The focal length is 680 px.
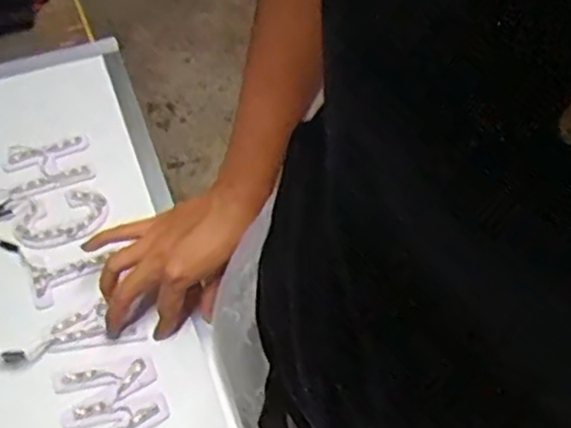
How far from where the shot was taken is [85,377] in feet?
1.883

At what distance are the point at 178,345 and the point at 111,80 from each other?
1.021 ft

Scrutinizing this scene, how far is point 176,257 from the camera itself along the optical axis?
53.6 centimetres

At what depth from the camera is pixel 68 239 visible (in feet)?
2.098

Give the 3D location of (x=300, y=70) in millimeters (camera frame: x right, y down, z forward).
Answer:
(11, -111, 525)

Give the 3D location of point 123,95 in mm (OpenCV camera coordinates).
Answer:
(-171, -125, 727)

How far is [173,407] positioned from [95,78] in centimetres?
38.7

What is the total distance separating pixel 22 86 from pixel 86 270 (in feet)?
0.765

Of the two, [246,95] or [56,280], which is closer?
[246,95]

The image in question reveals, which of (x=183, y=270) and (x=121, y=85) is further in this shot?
(x=121, y=85)

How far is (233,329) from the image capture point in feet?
1.626

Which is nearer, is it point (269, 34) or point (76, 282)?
point (269, 34)

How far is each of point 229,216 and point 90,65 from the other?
0.304 m

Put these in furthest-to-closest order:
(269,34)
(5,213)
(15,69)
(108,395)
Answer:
(15,69) → (5,213) → (108,395) → (269,34)

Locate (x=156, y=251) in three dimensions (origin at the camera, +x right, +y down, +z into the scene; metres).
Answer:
(-0.103, 0.030, 0.553)

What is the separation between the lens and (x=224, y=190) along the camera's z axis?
21.71 inches

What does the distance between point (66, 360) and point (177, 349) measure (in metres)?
0.091

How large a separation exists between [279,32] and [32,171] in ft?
0.988

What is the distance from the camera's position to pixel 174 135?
165.6cm

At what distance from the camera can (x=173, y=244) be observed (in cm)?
54.1

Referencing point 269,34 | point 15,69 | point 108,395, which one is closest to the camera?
point 269,34

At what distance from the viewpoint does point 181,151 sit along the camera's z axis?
1.640 metres

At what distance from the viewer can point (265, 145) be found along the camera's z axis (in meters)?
0.545
